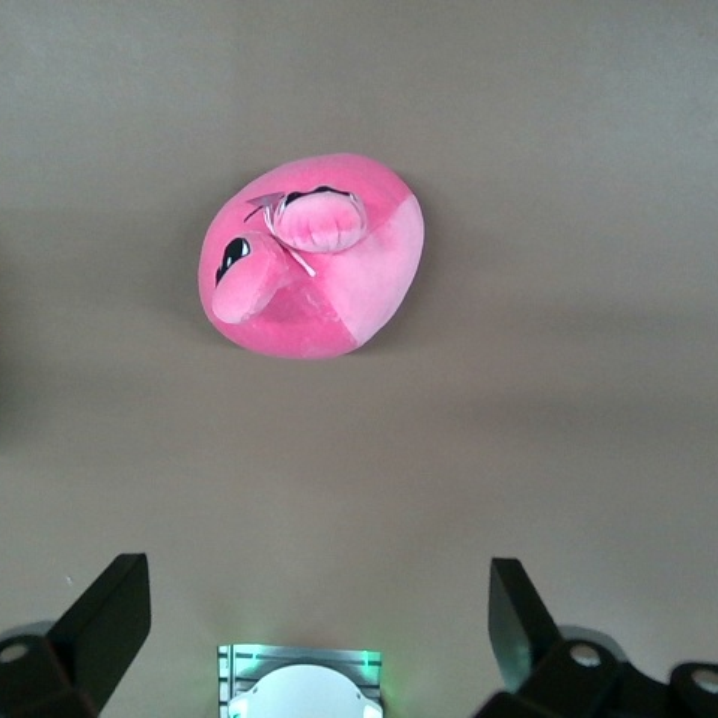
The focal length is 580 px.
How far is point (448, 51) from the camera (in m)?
0.475
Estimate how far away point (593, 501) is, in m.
0.620
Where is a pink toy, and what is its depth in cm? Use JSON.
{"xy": [311, 253], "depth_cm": 37.7}
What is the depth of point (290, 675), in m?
0.670
